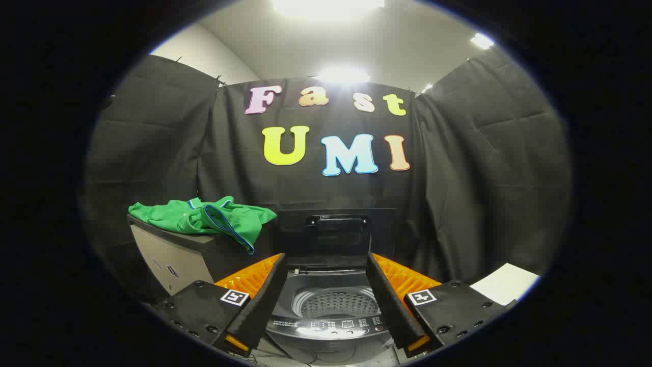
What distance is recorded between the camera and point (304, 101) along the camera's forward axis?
3.556ft

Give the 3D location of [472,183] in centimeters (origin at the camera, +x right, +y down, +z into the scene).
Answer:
(83.8, -4.7, 72.7)

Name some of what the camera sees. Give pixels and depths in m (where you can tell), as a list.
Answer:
- smooth matt box (172, 257)
- perforated metal drum (335, 304): 0.473 m
- washer (326, 326)

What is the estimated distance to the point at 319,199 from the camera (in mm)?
1021

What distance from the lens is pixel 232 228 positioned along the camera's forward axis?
0.791ft

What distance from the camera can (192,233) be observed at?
0.660ft

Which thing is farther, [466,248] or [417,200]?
[417,200]

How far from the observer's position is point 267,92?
1048 mm

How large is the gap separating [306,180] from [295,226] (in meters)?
0.605

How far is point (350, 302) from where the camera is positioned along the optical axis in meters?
0.479

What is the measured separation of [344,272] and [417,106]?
151.8 centimetres

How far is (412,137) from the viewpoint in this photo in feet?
3.695

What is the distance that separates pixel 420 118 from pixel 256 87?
4.609ft

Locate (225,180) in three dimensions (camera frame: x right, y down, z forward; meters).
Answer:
(-0.698, -0.079, 0.943)

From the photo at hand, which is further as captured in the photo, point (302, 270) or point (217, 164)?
point (217, 164)

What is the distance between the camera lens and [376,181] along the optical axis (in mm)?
1046

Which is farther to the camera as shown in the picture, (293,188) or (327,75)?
(327,75)

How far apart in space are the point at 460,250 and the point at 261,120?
1633 mm
